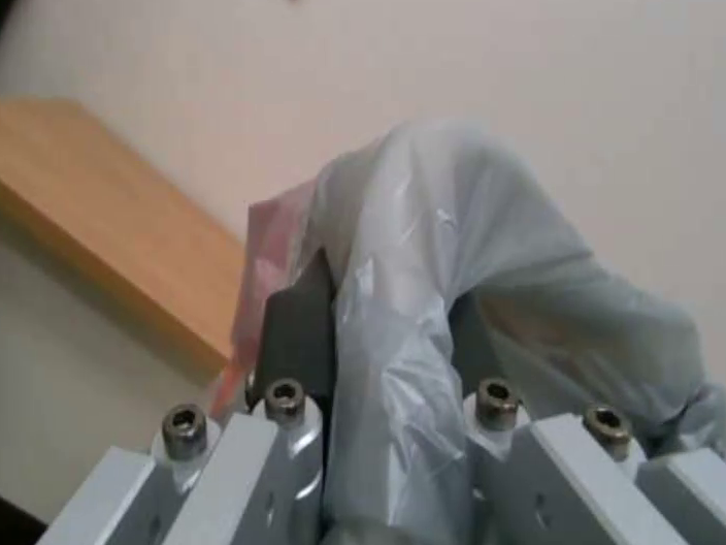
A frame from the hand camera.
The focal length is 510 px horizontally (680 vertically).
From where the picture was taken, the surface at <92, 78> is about 59.3 centimeters away.
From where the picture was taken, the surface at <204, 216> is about 64.1 centimeters away.
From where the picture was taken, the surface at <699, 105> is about 79.2 centimeters away.
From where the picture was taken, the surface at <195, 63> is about 61.9 centimeters away.
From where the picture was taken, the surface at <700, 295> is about 85.9 centimeters away.
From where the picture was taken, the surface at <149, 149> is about 62.4 centimeters away.
